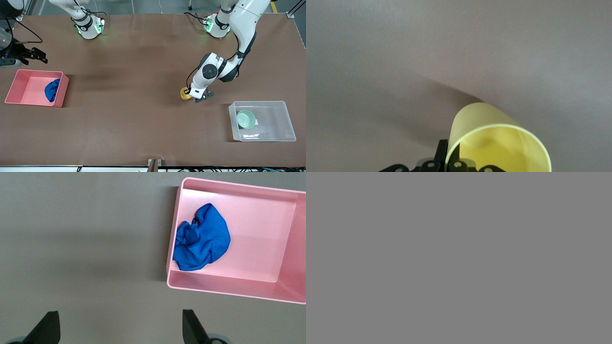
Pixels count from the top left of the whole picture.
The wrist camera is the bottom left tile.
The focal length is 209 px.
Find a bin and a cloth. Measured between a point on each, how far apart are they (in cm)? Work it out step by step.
Bin: at (263, 242), depth ≈ 54.3 cm
Cloth: at (202, 238), depth ≈ 52.0 cm
Difference in the image plane ≈ 17.0 cm
Depth difference = 54.3 - 52.0 = 2.3 cm
Distance = √(difference in the image plane² + depth difference²) = √(17.0² + 2.3²) = 17.2 cm
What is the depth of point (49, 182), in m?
0.54
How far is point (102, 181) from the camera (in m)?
0.53
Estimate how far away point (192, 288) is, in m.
0.47
